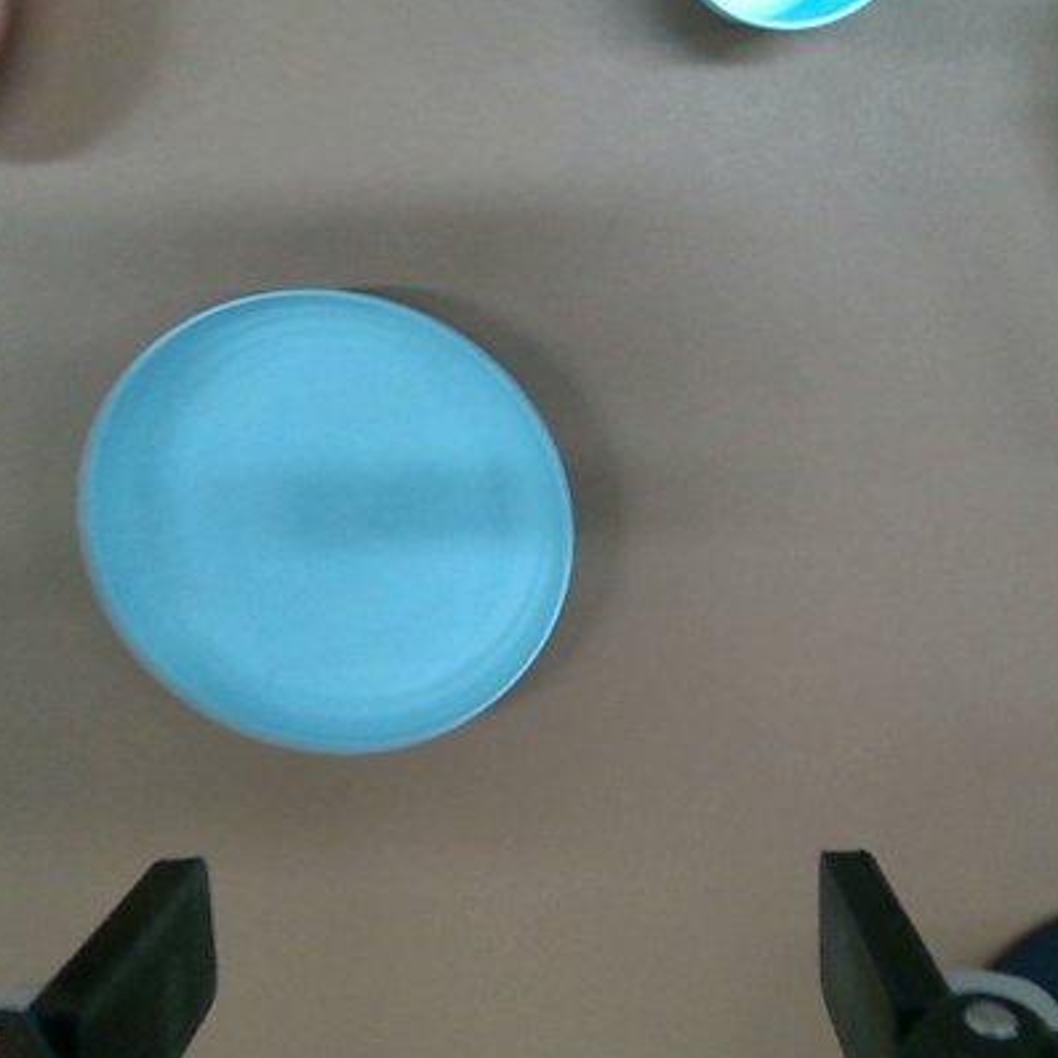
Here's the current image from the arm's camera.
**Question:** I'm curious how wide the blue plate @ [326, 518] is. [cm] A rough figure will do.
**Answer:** 21 centimetres

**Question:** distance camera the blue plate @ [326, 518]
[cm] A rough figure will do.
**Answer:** Close to 44 centimetres.

